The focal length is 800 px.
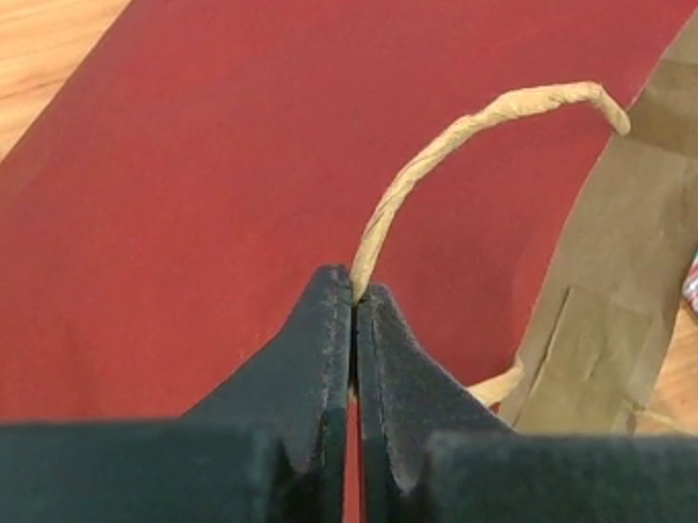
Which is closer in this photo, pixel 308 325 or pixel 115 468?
pixel 115 468

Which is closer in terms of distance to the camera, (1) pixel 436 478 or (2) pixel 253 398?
(1) pixel 436 478

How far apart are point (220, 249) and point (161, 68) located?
0.296ft

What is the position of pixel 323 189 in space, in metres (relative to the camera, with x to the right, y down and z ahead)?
(-0.007, -0.021, 0.235)

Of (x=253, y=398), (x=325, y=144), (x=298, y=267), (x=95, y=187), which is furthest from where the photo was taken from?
(x=95, y=187)

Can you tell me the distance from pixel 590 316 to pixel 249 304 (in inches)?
7.39

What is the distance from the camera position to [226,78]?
0.902 feet

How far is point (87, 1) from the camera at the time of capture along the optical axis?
1.591 ft

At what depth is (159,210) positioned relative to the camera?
0.25 metres

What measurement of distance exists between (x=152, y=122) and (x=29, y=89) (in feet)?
0.76

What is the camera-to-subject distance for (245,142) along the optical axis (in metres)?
0.26

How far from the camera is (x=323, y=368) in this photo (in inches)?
3.89

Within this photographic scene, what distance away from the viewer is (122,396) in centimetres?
22.3

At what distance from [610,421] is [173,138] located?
0.22 meters

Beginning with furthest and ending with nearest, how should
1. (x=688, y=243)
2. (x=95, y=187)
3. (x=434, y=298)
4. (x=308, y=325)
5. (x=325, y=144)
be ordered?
(x=688, y=243), (x=95, y=187), (x=325, y=144), (x=434, y=298), (x=308, y=325)

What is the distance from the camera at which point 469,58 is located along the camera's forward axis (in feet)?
0.80

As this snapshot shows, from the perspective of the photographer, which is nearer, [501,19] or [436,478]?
[436,478]

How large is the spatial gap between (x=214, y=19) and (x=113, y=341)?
0.13 meters

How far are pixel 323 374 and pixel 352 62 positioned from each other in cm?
18.3

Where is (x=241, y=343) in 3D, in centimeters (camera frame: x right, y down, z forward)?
(-2.9, 2.2, 21.7)

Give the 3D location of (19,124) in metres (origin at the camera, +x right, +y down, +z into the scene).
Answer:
(-0.191, -0.080, 0.459)

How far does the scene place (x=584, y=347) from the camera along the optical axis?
35.4cm

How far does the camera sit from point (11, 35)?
1.551ft
